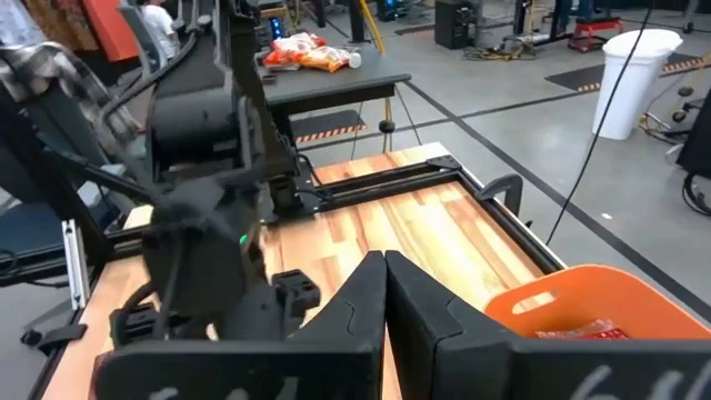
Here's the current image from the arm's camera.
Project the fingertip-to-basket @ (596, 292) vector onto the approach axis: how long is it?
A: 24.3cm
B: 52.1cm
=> A: 24.3cm
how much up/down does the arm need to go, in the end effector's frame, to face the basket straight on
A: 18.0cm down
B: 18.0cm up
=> A: 18.0cm down
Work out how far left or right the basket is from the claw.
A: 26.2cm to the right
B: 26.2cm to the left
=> A: 26.2cm to the right
